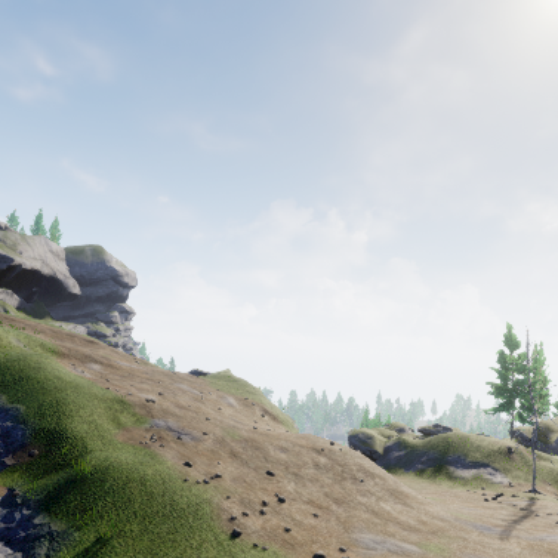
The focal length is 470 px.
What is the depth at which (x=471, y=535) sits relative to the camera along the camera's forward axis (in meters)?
14.5

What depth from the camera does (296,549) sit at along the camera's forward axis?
1198cm

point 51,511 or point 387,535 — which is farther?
point 387,535

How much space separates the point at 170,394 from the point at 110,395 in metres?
4.09

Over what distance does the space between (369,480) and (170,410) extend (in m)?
9.46

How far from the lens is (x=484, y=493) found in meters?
23.5

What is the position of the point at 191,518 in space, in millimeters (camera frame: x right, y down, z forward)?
(-2479, 6829, 12558)

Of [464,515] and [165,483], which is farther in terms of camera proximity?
[464,515]

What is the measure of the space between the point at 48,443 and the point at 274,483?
26.8ft

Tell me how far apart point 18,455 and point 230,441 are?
7.63 metres

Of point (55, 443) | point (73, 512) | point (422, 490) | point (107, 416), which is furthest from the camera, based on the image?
point (422, 490)

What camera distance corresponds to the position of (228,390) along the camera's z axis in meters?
29.3

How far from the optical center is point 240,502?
13935mm

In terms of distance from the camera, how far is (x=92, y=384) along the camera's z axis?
72.4 feet

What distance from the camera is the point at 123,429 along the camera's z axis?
59.5 ft

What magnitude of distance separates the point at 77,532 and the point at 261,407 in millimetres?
16478

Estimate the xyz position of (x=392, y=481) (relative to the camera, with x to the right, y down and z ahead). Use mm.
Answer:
(4860, 8695, 18833)

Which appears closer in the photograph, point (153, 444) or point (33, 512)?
point (33, 512)

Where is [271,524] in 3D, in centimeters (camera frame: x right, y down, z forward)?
(-23, 734, 1306)

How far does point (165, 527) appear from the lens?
39.6 ft

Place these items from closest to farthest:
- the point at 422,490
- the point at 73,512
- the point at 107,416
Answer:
1. the point at 73,512
2. the point at 107,416
3. the point at 422,490

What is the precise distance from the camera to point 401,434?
4446 centimetres

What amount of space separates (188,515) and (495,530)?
1080 cm
